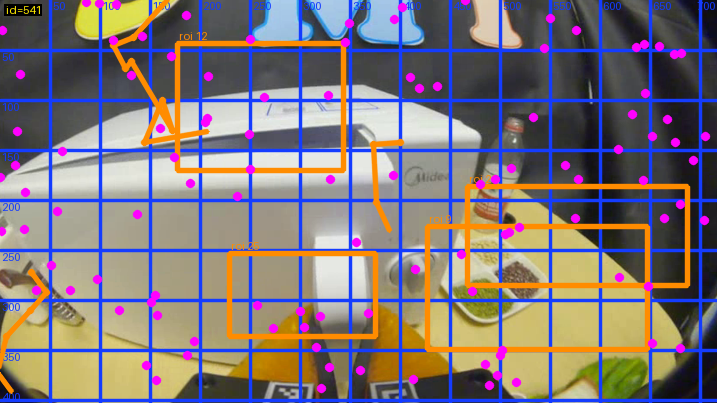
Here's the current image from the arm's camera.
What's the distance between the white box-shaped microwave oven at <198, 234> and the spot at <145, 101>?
45.4 cm.
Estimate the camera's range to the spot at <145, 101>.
36.5 cm.
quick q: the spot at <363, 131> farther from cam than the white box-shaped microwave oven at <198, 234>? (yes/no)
Yes.
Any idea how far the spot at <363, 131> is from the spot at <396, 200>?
5.3 cm.
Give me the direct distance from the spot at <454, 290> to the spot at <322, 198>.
30.8 cm.
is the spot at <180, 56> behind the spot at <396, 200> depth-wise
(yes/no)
Yes.
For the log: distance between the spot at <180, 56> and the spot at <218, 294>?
47.8 cm.
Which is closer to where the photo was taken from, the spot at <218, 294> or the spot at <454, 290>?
The spot at <218, 294>.
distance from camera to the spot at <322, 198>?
12.2 cm.
